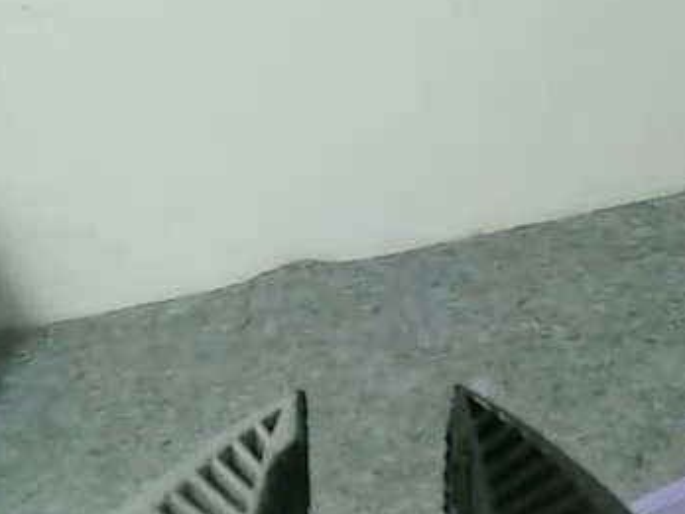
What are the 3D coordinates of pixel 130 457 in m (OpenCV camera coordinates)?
(-0.100, 0.095, 0.422)

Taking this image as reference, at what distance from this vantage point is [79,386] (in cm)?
48.3

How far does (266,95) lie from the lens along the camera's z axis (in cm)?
47.3

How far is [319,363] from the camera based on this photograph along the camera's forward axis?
0.445 metres

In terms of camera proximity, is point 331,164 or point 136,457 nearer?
point 136,457

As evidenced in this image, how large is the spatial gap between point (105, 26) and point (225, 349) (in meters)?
0.176

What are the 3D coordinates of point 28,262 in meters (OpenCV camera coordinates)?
(-0.182, 0.004, 0.526)

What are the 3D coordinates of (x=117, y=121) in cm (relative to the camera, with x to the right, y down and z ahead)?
(-12.0, -7.2, 48.2)

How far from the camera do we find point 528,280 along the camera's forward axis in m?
0.460

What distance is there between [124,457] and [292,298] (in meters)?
0.128

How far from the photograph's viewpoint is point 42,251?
523mm

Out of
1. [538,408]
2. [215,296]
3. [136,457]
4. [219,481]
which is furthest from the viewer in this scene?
[215,296]

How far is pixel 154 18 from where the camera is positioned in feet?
1.489

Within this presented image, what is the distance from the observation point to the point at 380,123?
479 mm

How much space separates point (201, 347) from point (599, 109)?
0.249 meters

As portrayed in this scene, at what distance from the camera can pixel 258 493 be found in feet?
0.347

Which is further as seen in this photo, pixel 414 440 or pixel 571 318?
pixel 571 318

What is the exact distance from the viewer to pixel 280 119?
1.571 ft

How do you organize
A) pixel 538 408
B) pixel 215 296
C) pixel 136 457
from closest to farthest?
pixel 538 408 → pixel 136 457 → pixel 215 296

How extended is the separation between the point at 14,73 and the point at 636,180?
13.30 inches

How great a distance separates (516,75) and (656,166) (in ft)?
0.317

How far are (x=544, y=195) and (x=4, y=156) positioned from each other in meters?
0.298
